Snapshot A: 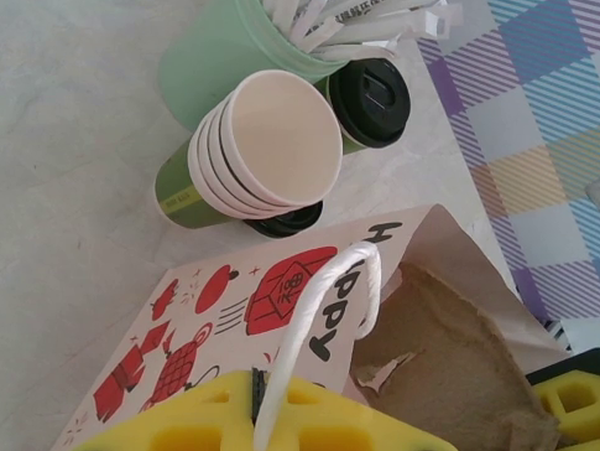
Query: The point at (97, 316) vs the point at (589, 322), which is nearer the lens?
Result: The point at (97, 316)
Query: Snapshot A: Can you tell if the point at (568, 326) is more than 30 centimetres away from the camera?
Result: Yep
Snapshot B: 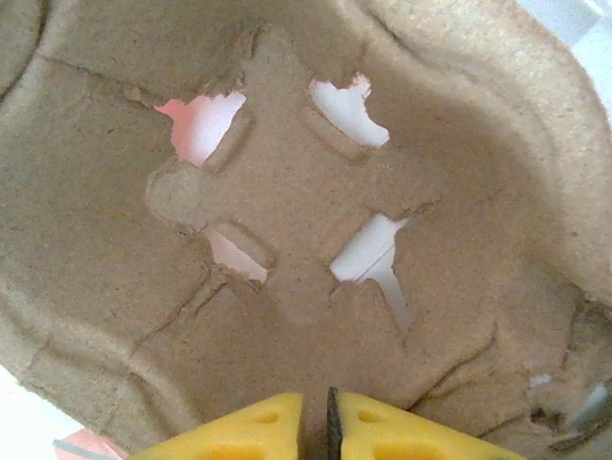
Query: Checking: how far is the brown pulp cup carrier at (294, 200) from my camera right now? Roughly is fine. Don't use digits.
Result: Twelve centimetres
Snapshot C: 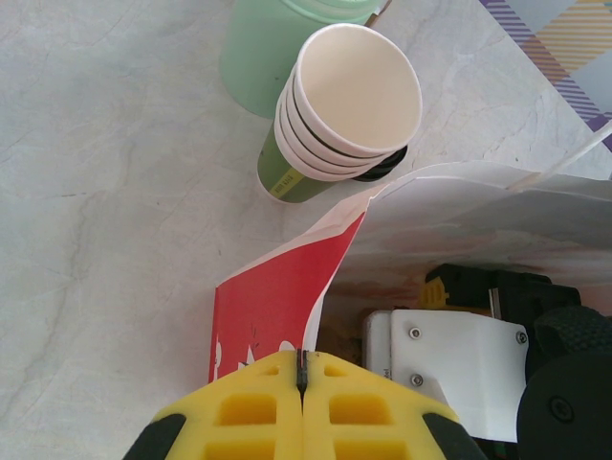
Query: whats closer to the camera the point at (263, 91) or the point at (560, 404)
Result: The point at (560, 404)
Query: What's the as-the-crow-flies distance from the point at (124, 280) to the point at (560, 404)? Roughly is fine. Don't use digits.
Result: Thirty centimetres
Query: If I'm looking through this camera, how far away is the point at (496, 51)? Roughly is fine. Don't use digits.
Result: Fifty-four centimetres
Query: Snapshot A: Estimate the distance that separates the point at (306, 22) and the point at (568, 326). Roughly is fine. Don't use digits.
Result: Sixty-eight centimetres
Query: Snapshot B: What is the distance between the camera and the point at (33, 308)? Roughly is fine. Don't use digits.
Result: Nine centimetres
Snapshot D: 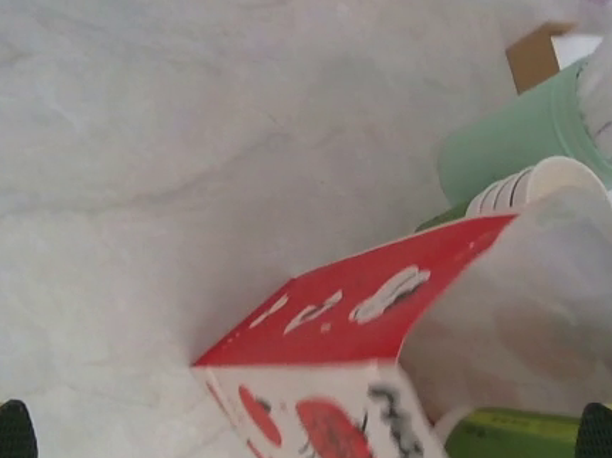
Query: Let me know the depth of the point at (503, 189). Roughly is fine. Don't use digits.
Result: Thirty-nine centimetres
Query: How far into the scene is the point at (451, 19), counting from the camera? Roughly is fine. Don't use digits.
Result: Sixty centimetres
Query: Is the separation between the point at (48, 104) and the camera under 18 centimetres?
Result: Nope
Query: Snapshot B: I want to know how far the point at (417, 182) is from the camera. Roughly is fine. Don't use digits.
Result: Eleven centimetres
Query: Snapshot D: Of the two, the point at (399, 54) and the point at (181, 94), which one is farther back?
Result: The point at (399, 54)
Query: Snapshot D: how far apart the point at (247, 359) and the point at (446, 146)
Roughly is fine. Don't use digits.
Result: Thirty-three centimetres
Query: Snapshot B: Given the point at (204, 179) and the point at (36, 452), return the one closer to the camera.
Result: The point at (204, 179)
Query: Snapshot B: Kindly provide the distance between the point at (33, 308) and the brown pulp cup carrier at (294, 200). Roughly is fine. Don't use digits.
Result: Seven centimetres
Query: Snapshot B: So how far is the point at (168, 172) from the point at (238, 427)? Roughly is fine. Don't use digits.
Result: Seven centimetres
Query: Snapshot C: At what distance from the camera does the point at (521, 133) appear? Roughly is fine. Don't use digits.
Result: Fifty-one centimetres
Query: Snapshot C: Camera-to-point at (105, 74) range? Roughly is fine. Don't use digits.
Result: Thirty-four centimetres
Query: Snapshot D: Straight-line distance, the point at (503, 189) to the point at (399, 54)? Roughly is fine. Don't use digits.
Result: Twenty-three centimetres
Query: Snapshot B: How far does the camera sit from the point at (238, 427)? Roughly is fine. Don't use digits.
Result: Seven centimetres
